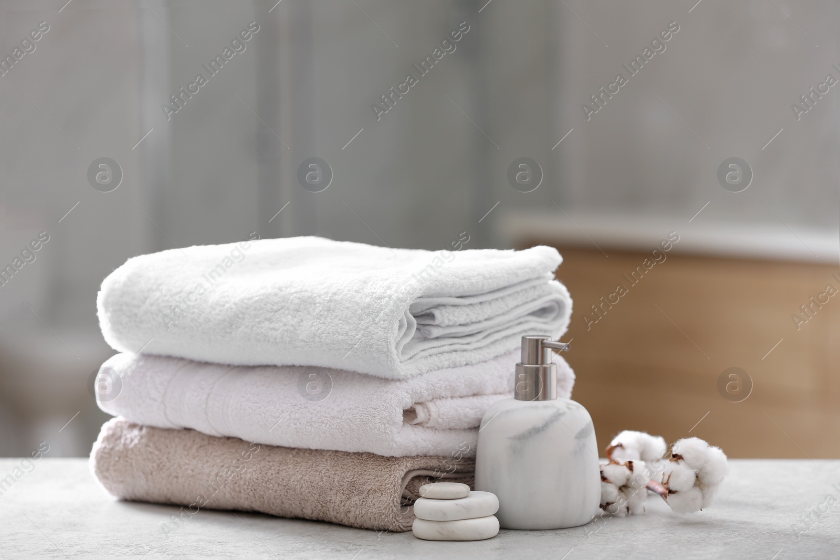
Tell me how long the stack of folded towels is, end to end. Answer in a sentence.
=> Taking its longest dimension, the stack of folded towels measures about 0.37 m.
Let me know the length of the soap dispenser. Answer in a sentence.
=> In real life, the soap dispenser is about 0.14 m long.
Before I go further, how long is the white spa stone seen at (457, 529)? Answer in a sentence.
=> Along its longest axis, the white spa stone seen at (457, 529) measures 0.06 m.
